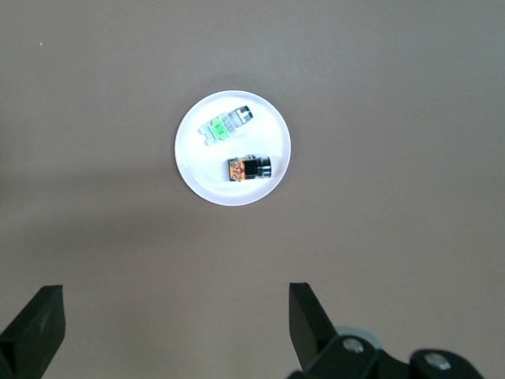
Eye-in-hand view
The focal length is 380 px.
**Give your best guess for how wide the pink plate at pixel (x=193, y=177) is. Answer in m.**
0.187 m.

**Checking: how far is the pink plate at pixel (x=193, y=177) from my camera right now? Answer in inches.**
24.6 in.

